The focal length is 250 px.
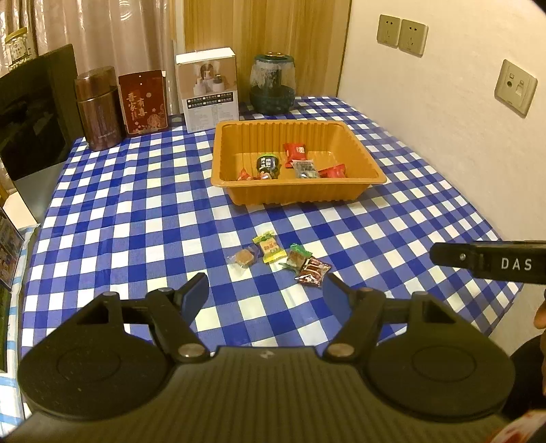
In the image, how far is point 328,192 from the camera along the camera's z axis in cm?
39.8

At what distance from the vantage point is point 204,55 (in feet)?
1.594

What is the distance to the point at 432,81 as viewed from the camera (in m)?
0.444

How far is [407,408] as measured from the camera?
3.5 centimetres

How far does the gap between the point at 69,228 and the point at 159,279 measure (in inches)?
8.42

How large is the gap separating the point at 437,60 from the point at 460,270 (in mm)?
465

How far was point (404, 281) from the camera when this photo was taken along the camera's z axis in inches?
12.25

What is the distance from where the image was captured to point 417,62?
46.2 centimetres

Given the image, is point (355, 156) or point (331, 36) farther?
point (331, 36)

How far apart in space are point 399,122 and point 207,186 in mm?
532

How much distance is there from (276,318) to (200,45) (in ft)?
2.145

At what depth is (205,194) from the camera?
1.402 ft

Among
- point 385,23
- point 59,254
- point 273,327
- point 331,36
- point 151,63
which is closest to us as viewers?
point 273,327

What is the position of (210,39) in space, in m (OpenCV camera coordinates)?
(-0.147, -0.464, 0.542)

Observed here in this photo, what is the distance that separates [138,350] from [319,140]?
52.6 centimetres

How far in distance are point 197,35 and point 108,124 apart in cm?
32.0

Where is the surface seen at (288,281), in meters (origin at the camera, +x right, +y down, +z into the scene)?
(0.028, 0.085, 0.315)

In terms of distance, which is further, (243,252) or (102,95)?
(102,95)

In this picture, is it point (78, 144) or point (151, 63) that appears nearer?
point (78, 144)

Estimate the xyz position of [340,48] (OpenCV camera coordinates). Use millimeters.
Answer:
(241, -548, 676)

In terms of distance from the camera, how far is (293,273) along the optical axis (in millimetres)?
324

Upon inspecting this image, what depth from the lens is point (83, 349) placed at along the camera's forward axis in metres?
0.049

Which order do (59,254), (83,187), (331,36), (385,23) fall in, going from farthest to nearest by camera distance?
(331,36) → (385,23) → (83,187) → (59,254)
